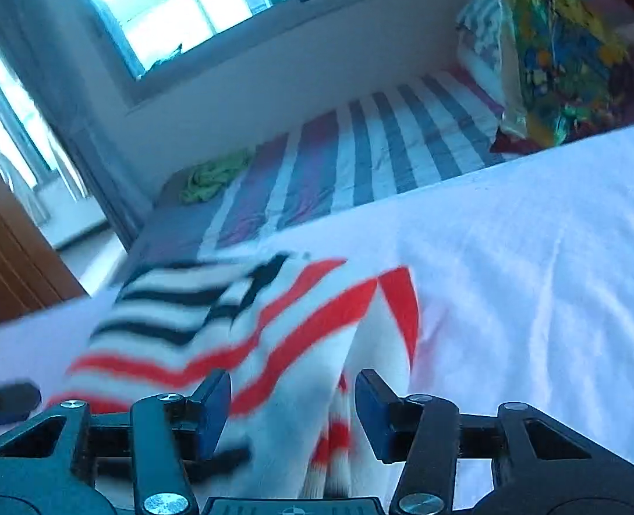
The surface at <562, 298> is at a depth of 0.7 ft.
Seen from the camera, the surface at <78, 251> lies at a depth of 10.9 ft.
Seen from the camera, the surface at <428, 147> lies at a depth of 3.5 ft.
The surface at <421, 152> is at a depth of 3.5 ft.
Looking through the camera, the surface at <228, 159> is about 5.2 ft away.
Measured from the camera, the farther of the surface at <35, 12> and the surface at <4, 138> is the surface at <4, 138>.
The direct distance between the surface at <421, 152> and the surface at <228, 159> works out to 2.6 ft.
